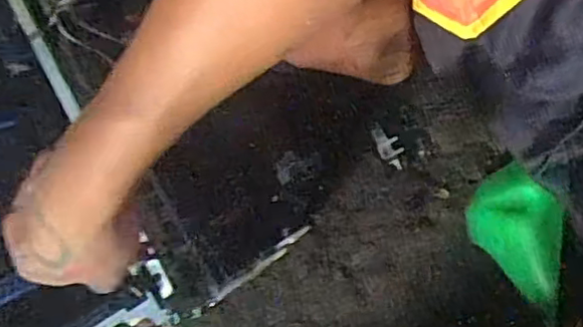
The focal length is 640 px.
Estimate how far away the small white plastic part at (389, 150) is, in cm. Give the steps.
Edges: (376, 124), (402, 169)
Physical size ≈ 5.6 cm
Size in pixels = √((402 − 376)² + (169 − 124)²) = 52 px
Depth = focal length × physical size ÷ size in pixels = 640 × 5.6 ÷ 52 = 68.9 cm
